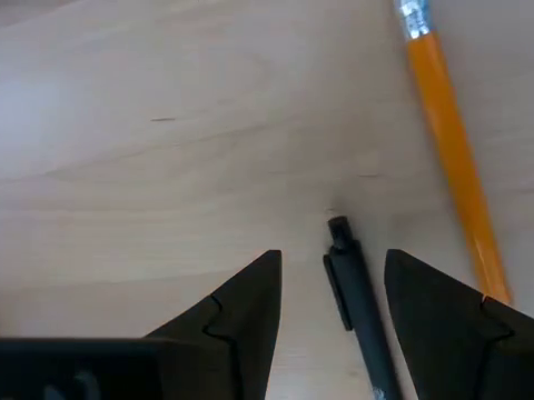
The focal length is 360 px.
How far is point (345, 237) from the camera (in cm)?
11.1
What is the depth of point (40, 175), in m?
0.128
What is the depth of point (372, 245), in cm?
11.4
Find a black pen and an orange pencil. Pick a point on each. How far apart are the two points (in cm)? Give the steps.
Black pen: at (355, 300), depth ≈ 11.7 cm
Orange pencil: at (454, 150), depth ≈ 9.5 cm
Offset across the image ≈ 5.1 cm
Depth offset = 11.7 - 9.5 = 2.2 cm
Total distance = √(offset across the image² + depth offset²) = √(5.1² + 2.2²) = 5.6 cm
